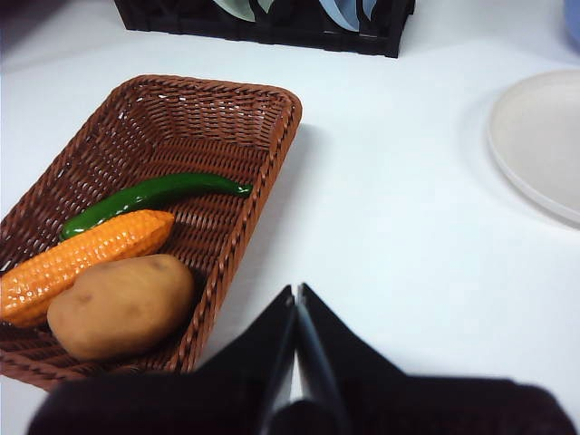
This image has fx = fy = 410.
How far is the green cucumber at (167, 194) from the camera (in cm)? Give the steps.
Real size ≈ 13.6 cm
Opposite edges: (69, 218), (230, 180)
Size in pixels = √((230 − 69)² + (218 − 180)²) = 165 px
Depth = focal length × real size ÷ size in pixels = 410 × 13.6 ÷ 165 = 33.8 cm
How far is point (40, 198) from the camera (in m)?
0.34
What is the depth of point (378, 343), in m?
0.30
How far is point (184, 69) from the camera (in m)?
0.55
